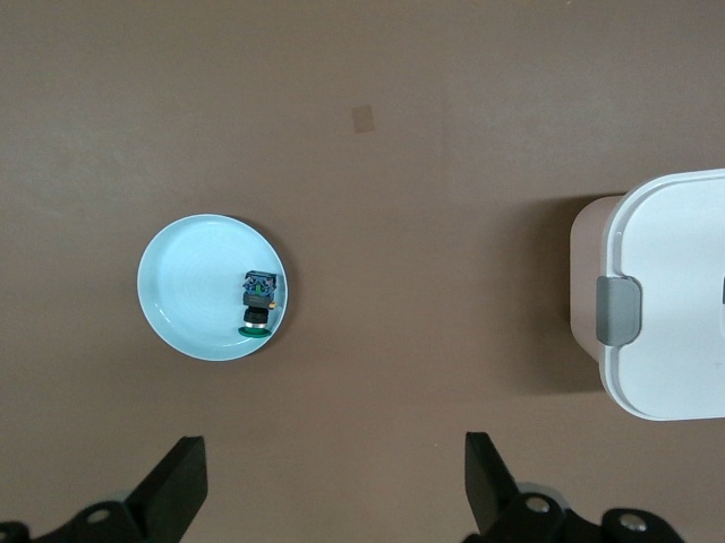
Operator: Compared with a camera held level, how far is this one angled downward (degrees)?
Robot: around 80°
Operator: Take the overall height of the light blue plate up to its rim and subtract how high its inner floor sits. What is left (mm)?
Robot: around 14 millimetres
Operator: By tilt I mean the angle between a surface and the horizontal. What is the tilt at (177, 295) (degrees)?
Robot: around 2°
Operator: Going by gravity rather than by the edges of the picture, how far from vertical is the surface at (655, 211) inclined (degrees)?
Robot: around 88°
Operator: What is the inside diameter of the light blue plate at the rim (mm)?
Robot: around 166 millimetres
